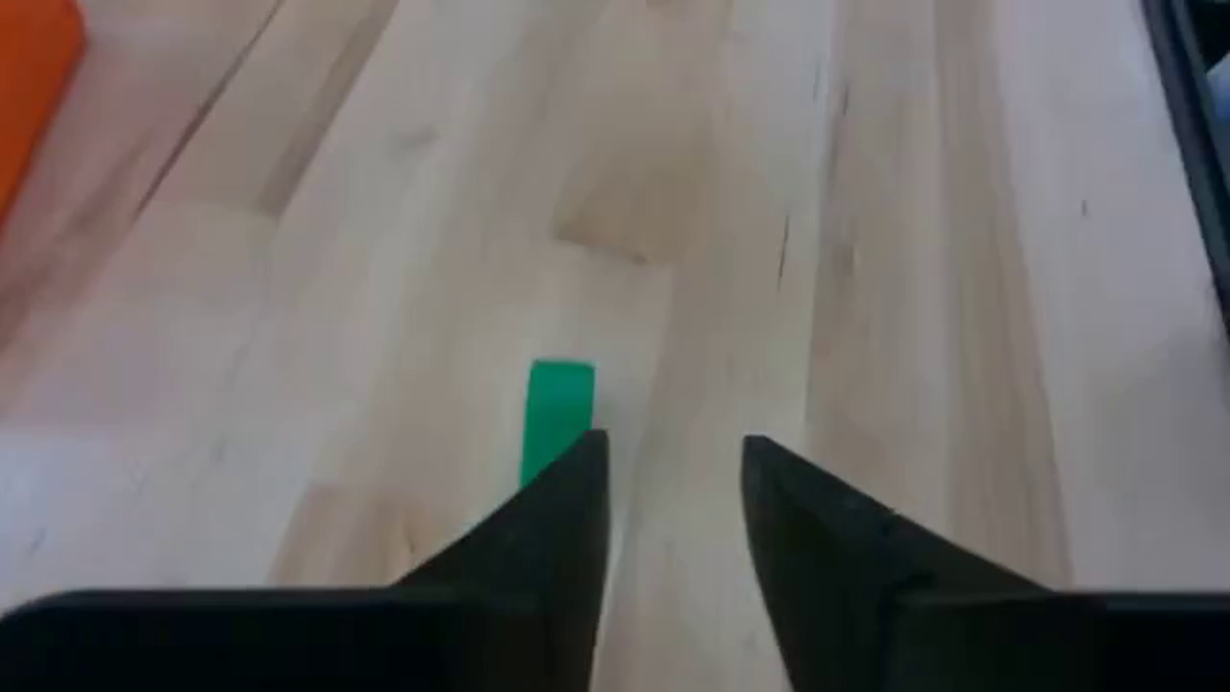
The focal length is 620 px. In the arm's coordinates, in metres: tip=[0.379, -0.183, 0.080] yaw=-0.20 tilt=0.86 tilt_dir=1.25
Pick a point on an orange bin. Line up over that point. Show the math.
Orange bin: at (52, 39)
Spot straight below the gripper: (623, 543)
Offset right in the picture ~ -0.200 m
Offset up in the picture ~ 0.163 m
Picture right, in the arm's axes = (cos(yaw), sin(yaw)) = (cos(-0.20), sin(-0.20)) = (0.980, -0.199)
Picture up, in the arm's axes = (-sin(yaw), cos(yaw)) = (0.199, 0.980)
Move = offset right * picture right + offset up * picture up = -0.200 * (0.980, -0.199) + 0.163 * (0.199, 0.980) = (-0.164, 0.200) m
New position = tip + move = (0.379, -0.183) + (-0.164, 0.200) = (0.215, 0.017) m
Length of the move = sqrt((-0.164)**2 + 0.200**2) = 0.259 m
Already lined up (within 0.02 m)? 0.259 >= 0.02, so no
